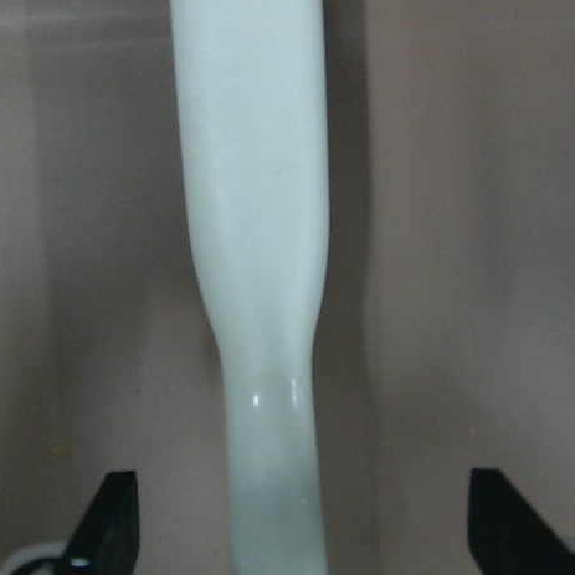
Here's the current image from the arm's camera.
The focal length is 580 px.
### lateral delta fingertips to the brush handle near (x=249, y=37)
Left 16mm

